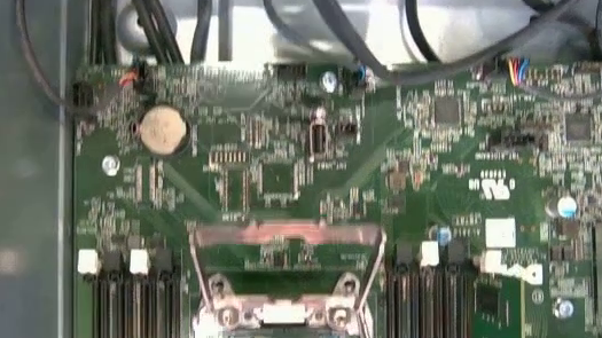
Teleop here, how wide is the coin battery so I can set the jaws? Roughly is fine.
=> Roughly 2cm
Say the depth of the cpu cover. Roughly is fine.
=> Roughly 19cm
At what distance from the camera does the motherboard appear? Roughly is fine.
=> Roughly 20cm
